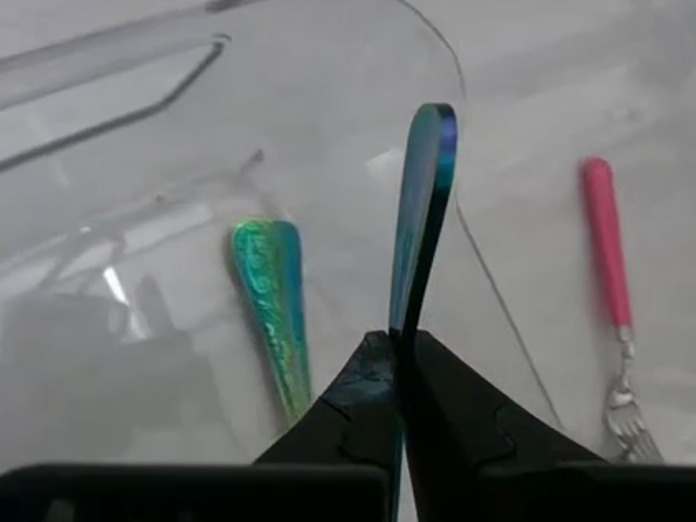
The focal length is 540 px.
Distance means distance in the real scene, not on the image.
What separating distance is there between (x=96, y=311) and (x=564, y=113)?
26.3cm

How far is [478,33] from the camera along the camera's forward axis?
0.917ft

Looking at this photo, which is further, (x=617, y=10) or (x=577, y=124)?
(x=617, y=10)

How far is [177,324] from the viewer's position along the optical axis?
0.627 ft

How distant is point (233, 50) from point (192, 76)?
2.1 cm

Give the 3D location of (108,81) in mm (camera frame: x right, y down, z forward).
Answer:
(-85, -64, 190)

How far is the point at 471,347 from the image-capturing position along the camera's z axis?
0.834 feet

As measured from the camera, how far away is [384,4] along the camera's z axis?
25.2 centimetres

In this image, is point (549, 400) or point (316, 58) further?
point (549, 400)

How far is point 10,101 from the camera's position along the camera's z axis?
17.4 centimetres

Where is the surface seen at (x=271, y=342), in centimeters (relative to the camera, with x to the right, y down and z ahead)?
(-2.9, 3.1, 20.3)

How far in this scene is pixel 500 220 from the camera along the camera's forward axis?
0.272 meters

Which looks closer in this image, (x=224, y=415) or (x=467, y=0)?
(x=224, y=415)

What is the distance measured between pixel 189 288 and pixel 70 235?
4.3 cm

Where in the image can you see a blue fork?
[424, 200]

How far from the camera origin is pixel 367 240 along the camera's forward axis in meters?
0.234

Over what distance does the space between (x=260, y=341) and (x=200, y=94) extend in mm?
97

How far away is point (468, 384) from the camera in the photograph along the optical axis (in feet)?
0.263
